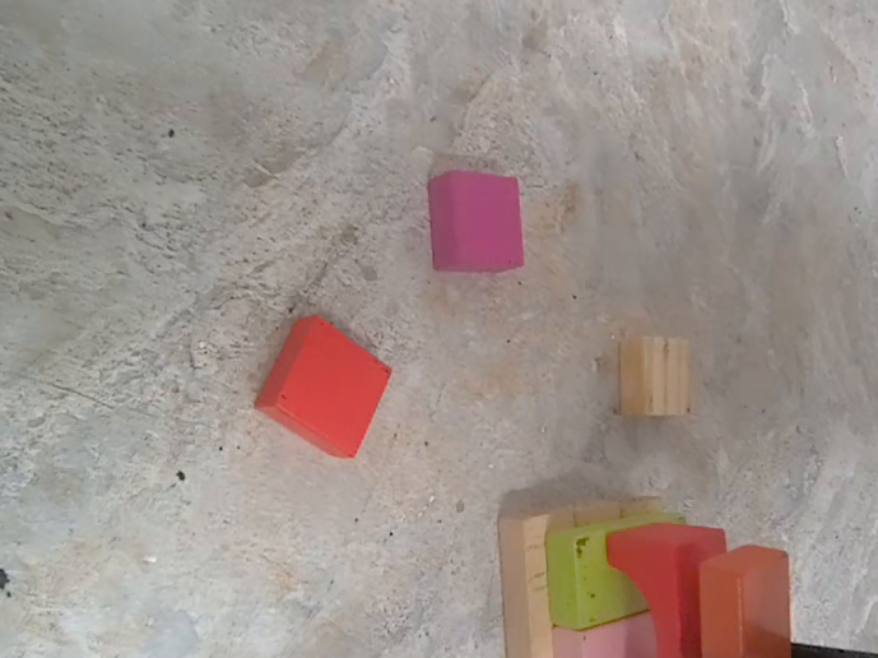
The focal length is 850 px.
Q: With the magenta cube at column 474, row 222 as the goal, is the required motion of the red arch to the left or to the right in the image?
A: left
Q: If the orange brick at column 742, row 617 stays put, which way does the red cube at column 325, row 388 go to reach it, right or left?
A: right
Q: To place the red cube at column 325, row 388 at the tan block at column 653, row 375, which direction across the image would it travel, left or right?
A: right
Q: I'm trying to figure out the layout here. Is the lime-green brick at column 576, row 579 on the left or the right of the red cube at column 325, row 388 in the photo?
A: right
Q: Looking at this image, is the red cube at column 325, row 388 too wide for a gripper whose fingers open to 6 centimeters? True or false?
A: false
